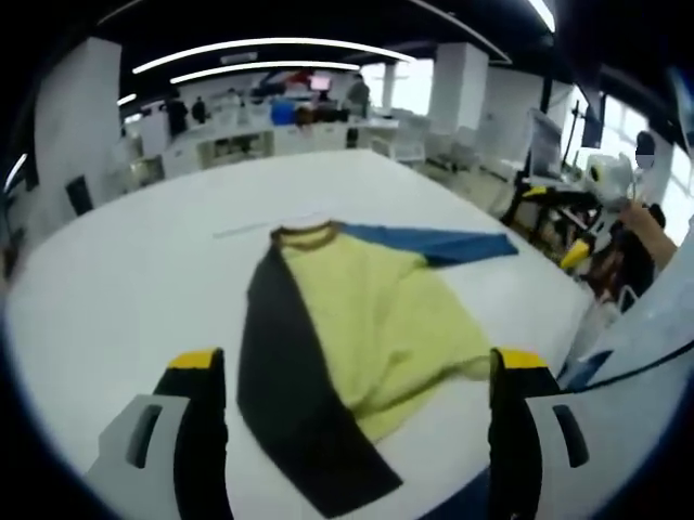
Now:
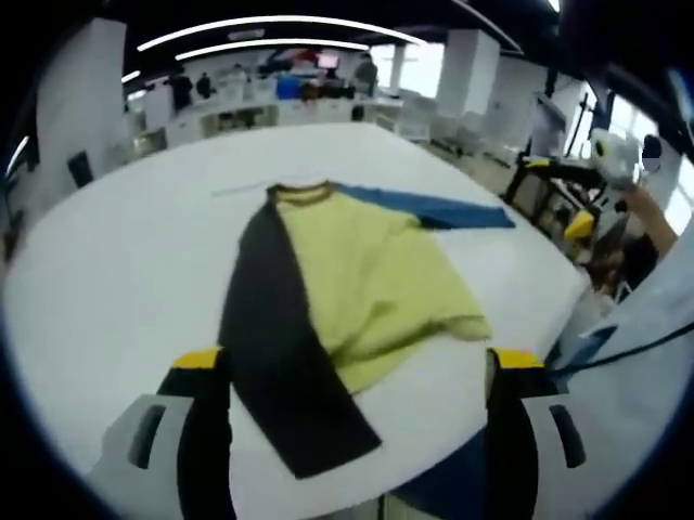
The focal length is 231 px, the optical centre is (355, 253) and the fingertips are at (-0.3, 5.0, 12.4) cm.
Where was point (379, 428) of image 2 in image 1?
[400, 470]
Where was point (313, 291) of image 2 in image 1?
[328, 345]
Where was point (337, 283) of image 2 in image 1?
[351, 334]
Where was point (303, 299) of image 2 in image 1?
[318, 354]
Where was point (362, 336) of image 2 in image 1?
[382, 386]
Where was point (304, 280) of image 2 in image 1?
[317, 333]
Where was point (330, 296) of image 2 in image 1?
[345, 349]
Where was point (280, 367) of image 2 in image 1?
[303, 424]
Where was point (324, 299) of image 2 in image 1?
[340, 353]
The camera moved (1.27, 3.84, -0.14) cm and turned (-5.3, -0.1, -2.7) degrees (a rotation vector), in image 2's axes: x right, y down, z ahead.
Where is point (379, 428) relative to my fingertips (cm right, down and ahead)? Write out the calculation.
Same point in image 1: (400, 470)
Lens distortion: too large to triangulate
Depth ≈ 17.0 cm
Right of the camera ≈ 2.2 cm
Down from the camera ≈ 16.4 cm
From the fingertips = (right, down, depth) - fingertips = (2.2, 16.4, 17.0) - (-0.3, 5.0, 12.4) = (2.5, 11.4, 4.6) cm
Would closing now pinch that exact spot? no
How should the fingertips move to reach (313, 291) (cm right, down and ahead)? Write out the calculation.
Same point in image 1: (328, 345)
Lens distortion: too large to triangulate
Depth ≈ 25.9 cm
Right of the camera ≈ -4.8 cm
Down from the camera ≈ 4.4 cm
From the fingertips = (right, down, depth) - fingertips = (-4.8, 4.4, 25.9) - (-0.3, 5.0, 12.4) = (-4.5, -0.6, 13.5) cm
Would closing now pinch that exact spot? no
